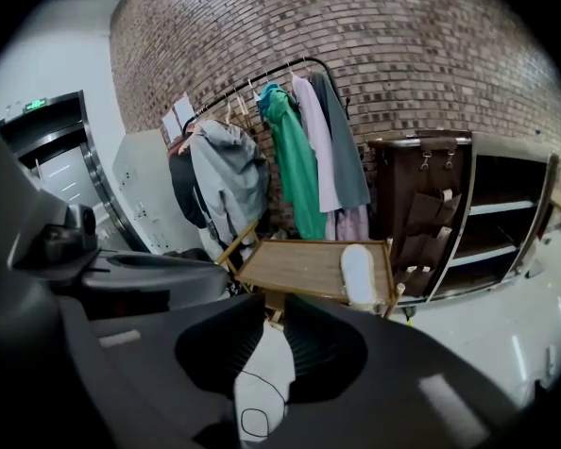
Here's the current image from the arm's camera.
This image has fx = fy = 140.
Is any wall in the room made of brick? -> Yes, it is.
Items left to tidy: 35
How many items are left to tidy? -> There are 35 items left to tidy.
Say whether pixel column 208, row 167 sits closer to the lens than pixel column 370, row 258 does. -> No.
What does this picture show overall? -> A wide-angle view past a dark gripper shows clothes hanging on a rack, with a dark open-shelved cabinet to the right.
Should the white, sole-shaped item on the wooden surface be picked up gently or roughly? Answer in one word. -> Gently
